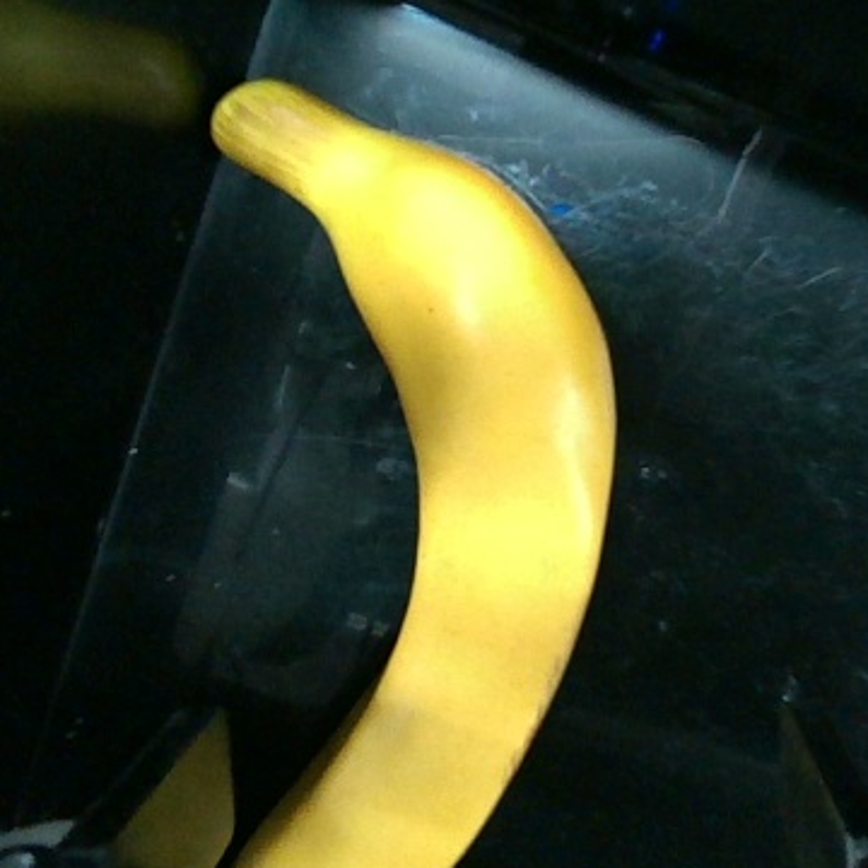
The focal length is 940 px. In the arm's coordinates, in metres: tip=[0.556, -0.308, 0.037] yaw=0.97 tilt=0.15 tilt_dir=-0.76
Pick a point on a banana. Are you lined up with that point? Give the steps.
Banana: at (493, 456)
Going straight down, the gripper lands at: (512, 711)
Gap right in the picture ≈ -0.001 m
Gap up in the picture ≈ 0.048 m
Picture right, in the arm's axes = (cos(yaw), sin(yaw)) = (cos(0.97), sin(0.97)) = (0.565, 0.825)
Picture up, in the arm's axes = (-sin(yaw), cos(yaw)) = (-0.825, 0.565)
Move = gap right × picture right + gap up × picture up = -0.001 × (0.565, 0.825) + 0.048 × (-0.825, 0.565) = (-0.040, 0.026) m
Goal = tip + move = (0.556, -0.308) + (-0.040, 0.026) = (0.516, -0.282) m
Distance to move = √((-0.040)² + 0.026²) = 0.048 m
Lined up (within 0.02 m)? 0.048 ≥ 0.02, so no
